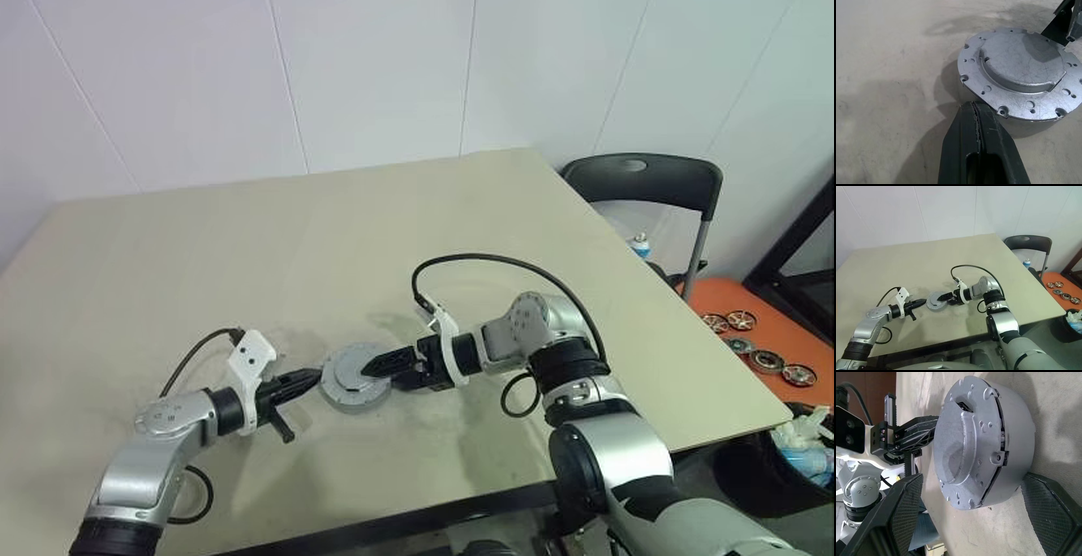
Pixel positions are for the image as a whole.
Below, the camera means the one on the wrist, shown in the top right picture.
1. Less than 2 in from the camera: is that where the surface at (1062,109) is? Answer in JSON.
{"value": false}
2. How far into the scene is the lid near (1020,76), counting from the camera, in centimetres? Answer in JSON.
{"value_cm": 9.5}
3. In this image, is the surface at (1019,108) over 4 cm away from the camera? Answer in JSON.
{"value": true}
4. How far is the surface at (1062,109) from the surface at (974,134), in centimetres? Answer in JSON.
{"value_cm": 5.9}
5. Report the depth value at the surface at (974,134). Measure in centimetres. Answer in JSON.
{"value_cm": 6.4}
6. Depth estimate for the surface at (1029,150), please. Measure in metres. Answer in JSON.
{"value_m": 0.100}
